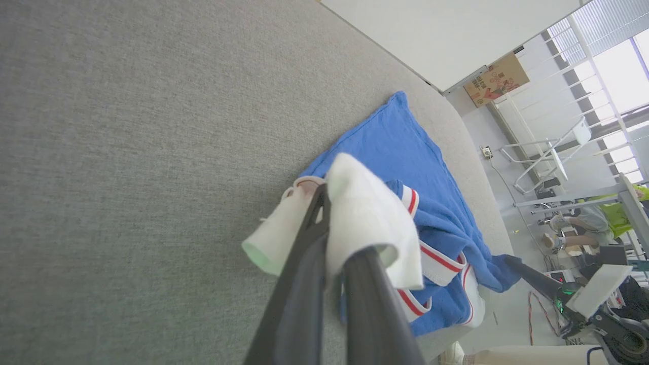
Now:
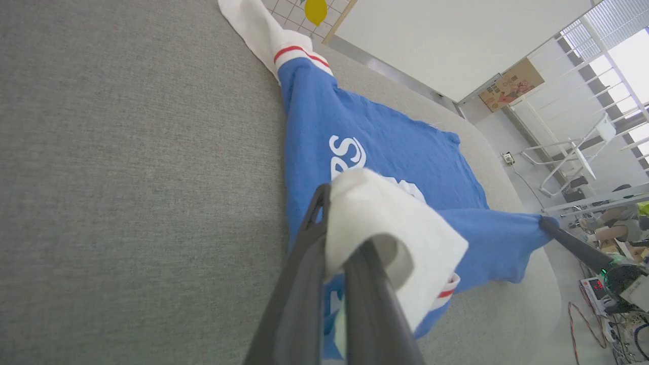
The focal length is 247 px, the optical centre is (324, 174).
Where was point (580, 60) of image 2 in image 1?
[565, 63]
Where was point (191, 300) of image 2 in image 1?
[96, 165]
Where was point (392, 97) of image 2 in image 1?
[364, 50]
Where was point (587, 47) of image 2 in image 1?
[574, 52]
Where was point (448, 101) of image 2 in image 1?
[434, 89]
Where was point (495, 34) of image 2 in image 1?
[484, 23]
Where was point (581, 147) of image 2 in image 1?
[557, 148]
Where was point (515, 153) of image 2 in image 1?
[494, 149]
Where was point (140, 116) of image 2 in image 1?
out of view
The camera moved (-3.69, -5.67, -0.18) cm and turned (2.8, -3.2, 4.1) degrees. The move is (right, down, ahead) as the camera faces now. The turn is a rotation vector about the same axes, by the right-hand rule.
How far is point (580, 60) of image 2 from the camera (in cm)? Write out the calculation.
Same point in image 1: (565, 63)
Lens distortion: too large to triangulate
Estimated depth ≈ 248.7 cm
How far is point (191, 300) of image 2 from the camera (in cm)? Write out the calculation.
Same point in image 1: (96, 165)
Lens distortion: too large to triangulate
Estimated depth ≈ 12.6 cm
